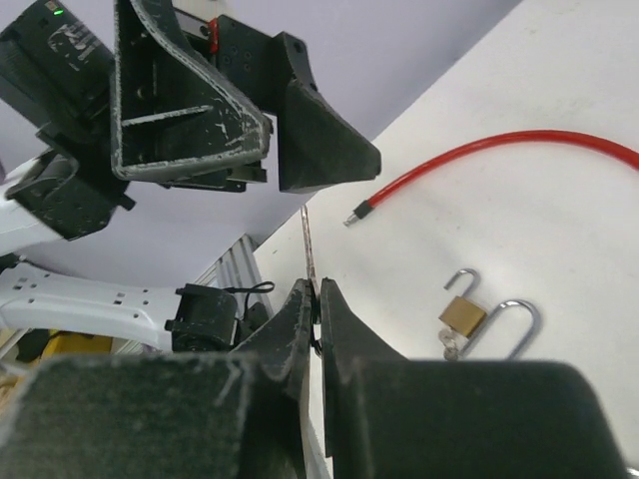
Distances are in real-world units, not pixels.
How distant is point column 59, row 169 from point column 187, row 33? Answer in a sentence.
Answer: A straight line from point column 187, row 33 to point column 59, row 169 would be 153 mm long.
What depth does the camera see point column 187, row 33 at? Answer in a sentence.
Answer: Seen from the camera, point column 187, row 33 lies at a depth of 207 mm.
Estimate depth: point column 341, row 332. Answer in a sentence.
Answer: Seen from the camera, point column 341, row 332 lies at a depth of 92 mm.
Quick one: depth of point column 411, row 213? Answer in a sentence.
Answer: By my estimate, point column 411, row 213 is 524 mm from the camera.
